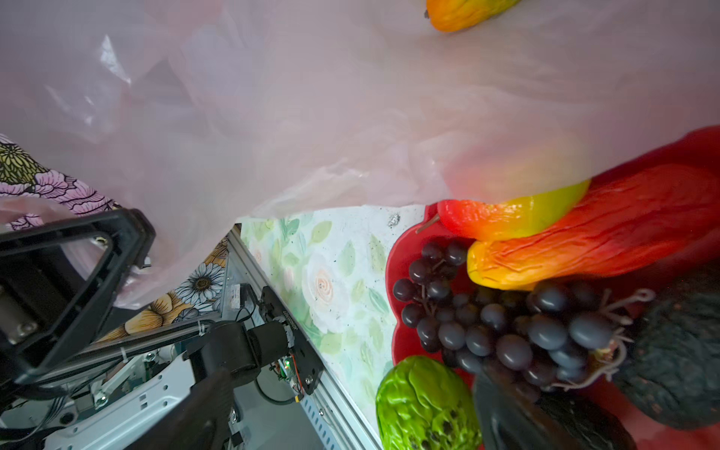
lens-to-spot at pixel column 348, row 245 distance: 32.9 centimetres
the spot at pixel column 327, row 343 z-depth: 38.1 centimetres
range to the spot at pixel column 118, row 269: 12.2 centimetres
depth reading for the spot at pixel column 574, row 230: 13.2 centimetres
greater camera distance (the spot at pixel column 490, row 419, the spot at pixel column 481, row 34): the spot at pixel column 481, row 34
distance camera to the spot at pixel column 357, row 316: 33.0 centimetres
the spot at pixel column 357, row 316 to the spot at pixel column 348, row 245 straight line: 8.8 centimetres
